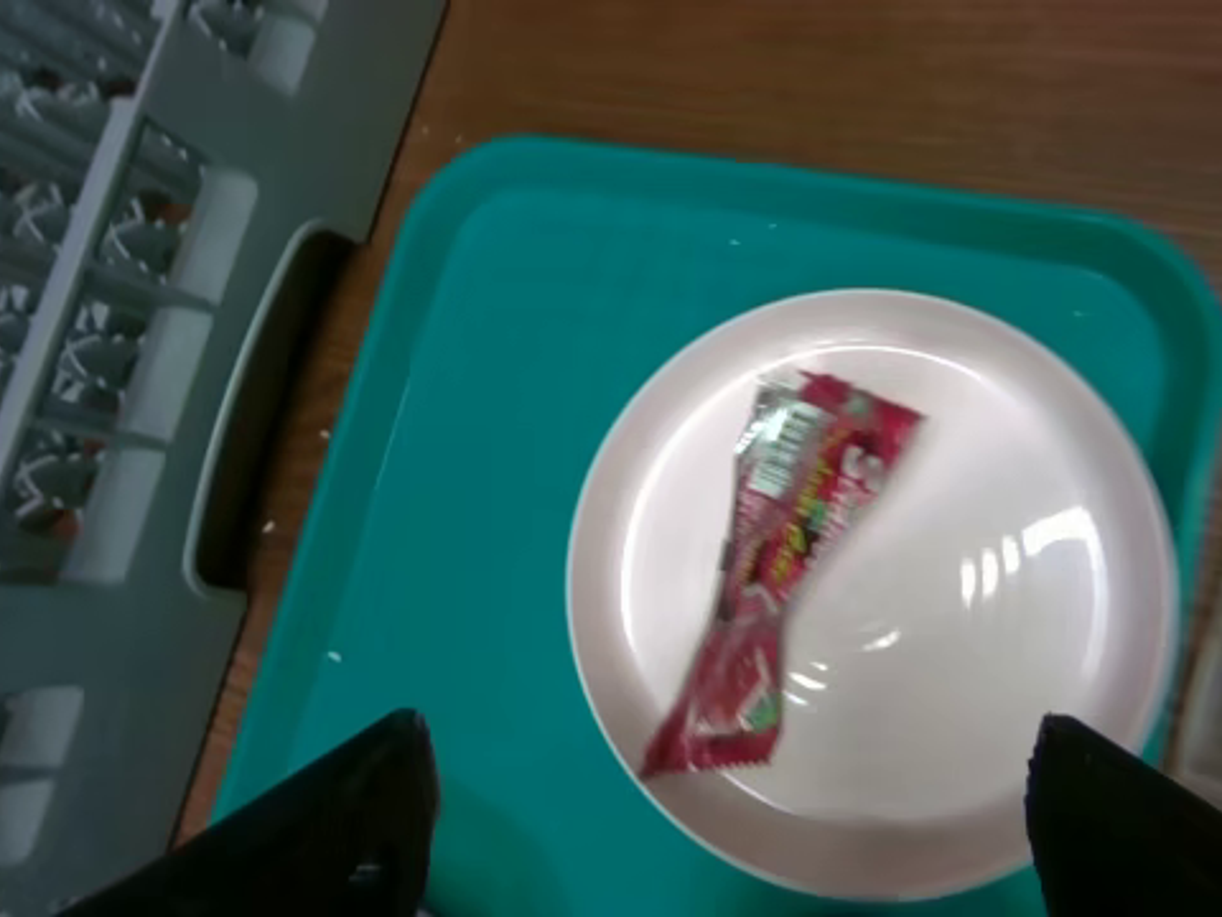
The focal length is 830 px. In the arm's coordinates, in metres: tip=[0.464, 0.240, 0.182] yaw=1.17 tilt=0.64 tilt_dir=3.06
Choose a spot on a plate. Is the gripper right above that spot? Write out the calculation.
Plate: at (981, 620)
Where the gripper would land: (855, 660)
Gap right in the image ≈ 0.040 m
Gap up in the image ≈ 0.014 m
Image right, in the arm's axes = (cos(yaw), sin(yaw)) = (cos(1.17), sin(1.17)) = (0.390, 0.921)
Image up, in the arm's axes = (-sin(yaw), cos(yaw)) = (-0.921, 0.390)
Move = gap right × image right + gap up × image up = 0.040 × (0.390, 0.921) + 0.014 × (-0.921, 0.390) = (0.003, 0.042) m
New position = tip + move = (0.464, 0.240) + (0.003, 0.042) = (0.467, 0.282) m
Distance to move = √(0.003² + 0.042²) = 0.042 m
Lined up (within 0.02 m)? 0.042 ≥ 0.02, so no
